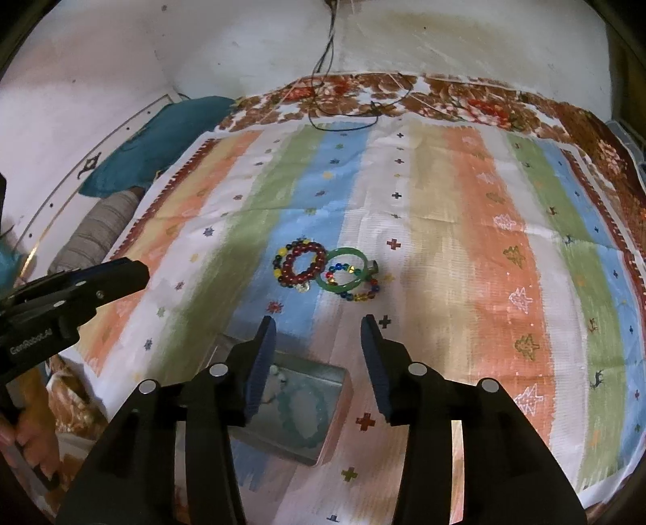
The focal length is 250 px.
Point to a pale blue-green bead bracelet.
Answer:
[300,434]

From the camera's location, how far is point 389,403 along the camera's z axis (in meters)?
0.068

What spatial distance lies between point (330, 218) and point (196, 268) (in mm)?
240

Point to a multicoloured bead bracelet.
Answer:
(362,296)

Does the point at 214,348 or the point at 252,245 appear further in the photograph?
the point at 252,245

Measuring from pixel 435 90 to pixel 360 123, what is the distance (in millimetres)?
320

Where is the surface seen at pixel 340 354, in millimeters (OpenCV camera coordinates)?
(21, 101, 263)

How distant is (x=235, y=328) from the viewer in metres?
0.303

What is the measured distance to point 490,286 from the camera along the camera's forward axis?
0.265m

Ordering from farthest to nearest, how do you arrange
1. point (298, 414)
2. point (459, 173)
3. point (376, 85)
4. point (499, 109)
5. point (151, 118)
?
point (151, 118), point (376, 85), point (499, 109), point (459, 173), point (298, 414)

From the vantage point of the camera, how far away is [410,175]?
0.421 m

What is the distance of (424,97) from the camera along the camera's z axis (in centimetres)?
60.6

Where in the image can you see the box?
(336, 406)

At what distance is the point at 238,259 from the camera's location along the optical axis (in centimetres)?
38.0

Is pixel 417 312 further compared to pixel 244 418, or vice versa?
pixel 417 312

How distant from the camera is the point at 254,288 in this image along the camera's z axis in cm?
34.0

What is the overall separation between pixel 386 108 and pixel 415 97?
0.115 metres

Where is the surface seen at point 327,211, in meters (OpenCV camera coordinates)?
(0.009, -0.087, 0.403)

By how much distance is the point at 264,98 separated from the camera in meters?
0.830

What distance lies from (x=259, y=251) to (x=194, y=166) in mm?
503
